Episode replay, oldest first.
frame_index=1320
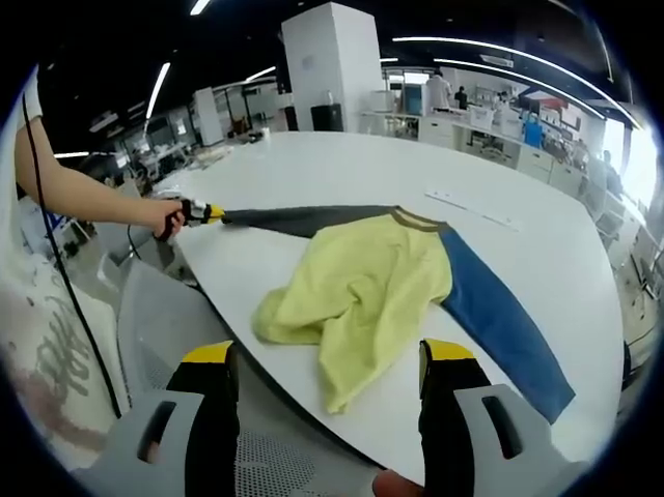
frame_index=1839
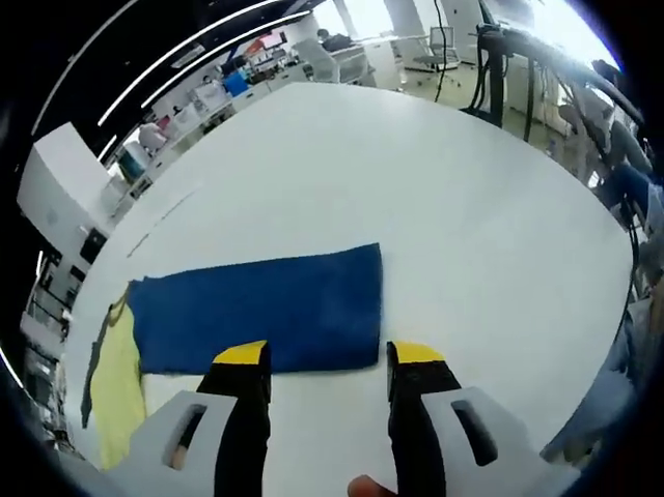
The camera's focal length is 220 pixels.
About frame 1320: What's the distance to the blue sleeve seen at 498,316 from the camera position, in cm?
Around 26.0 cm.
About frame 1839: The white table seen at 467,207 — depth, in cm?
Around 14.3 cm.
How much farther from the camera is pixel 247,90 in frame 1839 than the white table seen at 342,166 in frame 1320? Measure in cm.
82.0 cm.
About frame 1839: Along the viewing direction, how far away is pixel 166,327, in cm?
Around 19.1 cm.
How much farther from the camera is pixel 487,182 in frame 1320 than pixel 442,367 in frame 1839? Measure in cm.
53.4 cm.
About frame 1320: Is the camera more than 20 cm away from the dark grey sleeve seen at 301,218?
Yes.
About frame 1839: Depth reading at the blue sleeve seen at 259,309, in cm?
Around 16.1 cm.
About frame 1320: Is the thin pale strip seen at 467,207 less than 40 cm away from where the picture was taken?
No.
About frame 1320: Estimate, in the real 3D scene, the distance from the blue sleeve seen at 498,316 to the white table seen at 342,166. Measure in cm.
Around 71.0 cm.
